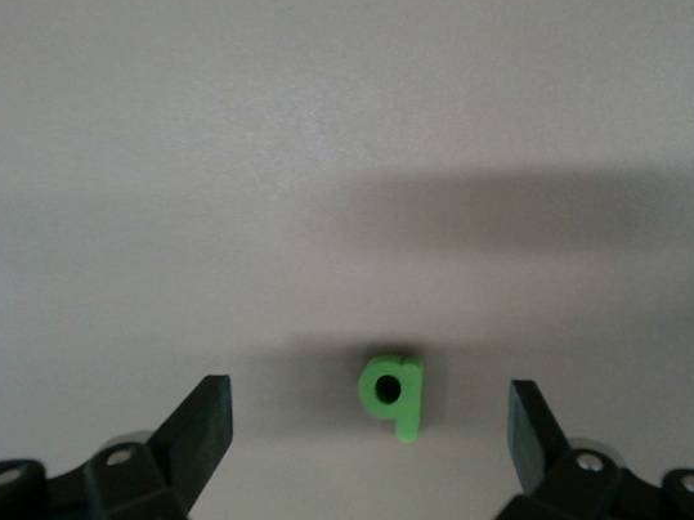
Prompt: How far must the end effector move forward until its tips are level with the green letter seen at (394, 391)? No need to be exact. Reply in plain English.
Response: About 4 centimeters along the axis.

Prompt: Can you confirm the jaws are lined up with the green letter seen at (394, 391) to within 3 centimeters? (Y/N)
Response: Y

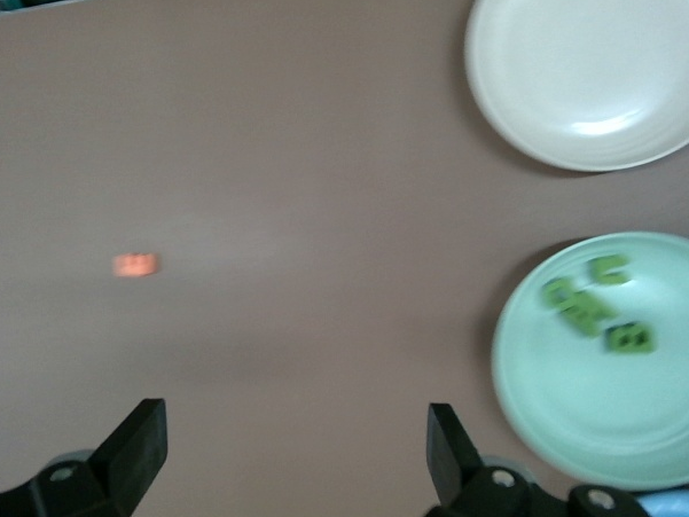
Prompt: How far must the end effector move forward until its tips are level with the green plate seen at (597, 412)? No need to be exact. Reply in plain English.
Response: About 19 centimeters along the axis.

